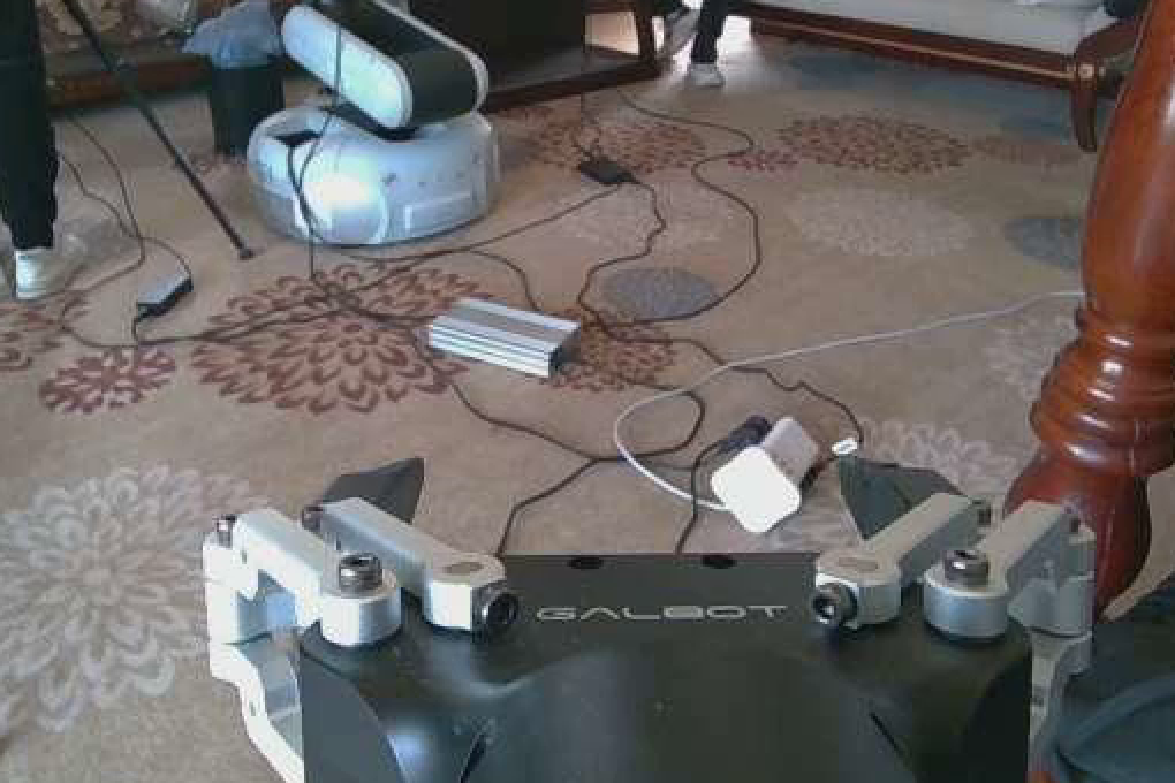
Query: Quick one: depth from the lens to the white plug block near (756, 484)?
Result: Around 121.6 centimeters
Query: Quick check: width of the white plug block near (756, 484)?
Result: Around 10.2 centimeters
